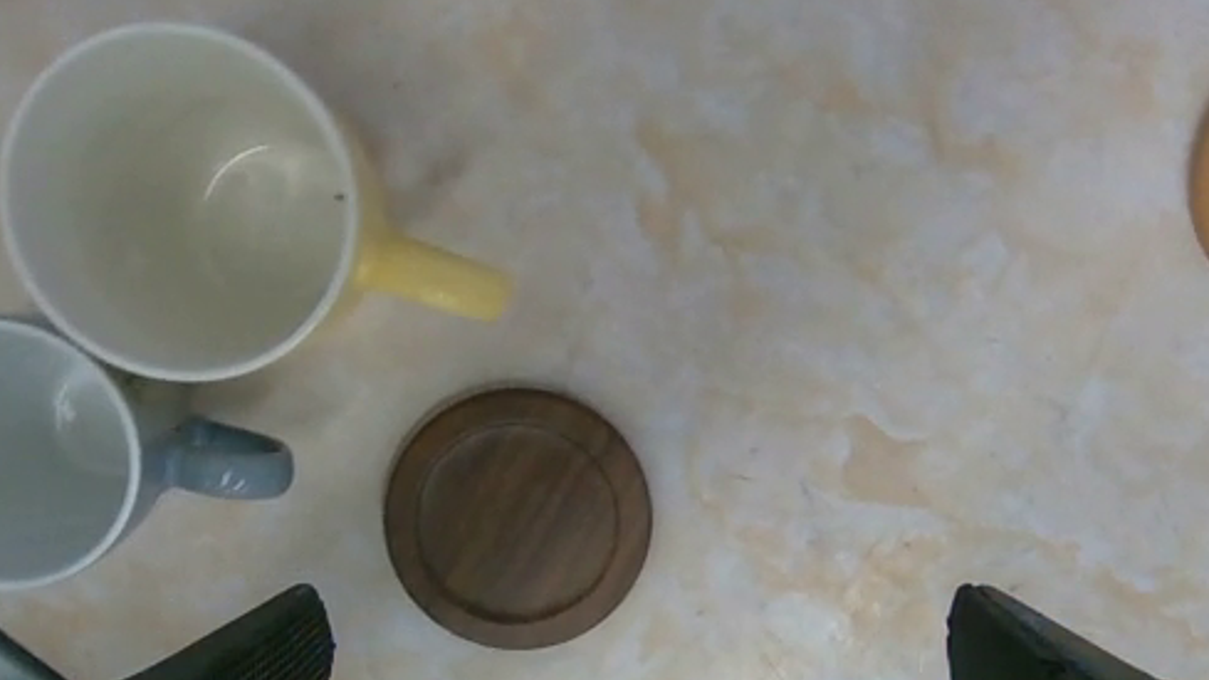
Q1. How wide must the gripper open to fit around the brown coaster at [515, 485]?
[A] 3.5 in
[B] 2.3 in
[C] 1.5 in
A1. [A] 3.5 in

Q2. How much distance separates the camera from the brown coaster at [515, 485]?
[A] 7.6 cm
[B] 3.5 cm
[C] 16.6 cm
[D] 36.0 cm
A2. [D] 36.0 cm

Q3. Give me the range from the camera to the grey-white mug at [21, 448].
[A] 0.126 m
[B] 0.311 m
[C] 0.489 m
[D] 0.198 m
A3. [B] 0.311 m

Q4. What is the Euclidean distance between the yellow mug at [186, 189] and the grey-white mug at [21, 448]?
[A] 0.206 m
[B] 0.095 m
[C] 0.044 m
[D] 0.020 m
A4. [B] 0.095 m

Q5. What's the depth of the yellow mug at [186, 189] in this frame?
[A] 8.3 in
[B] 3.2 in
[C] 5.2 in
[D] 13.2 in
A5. [D] 13.2 in

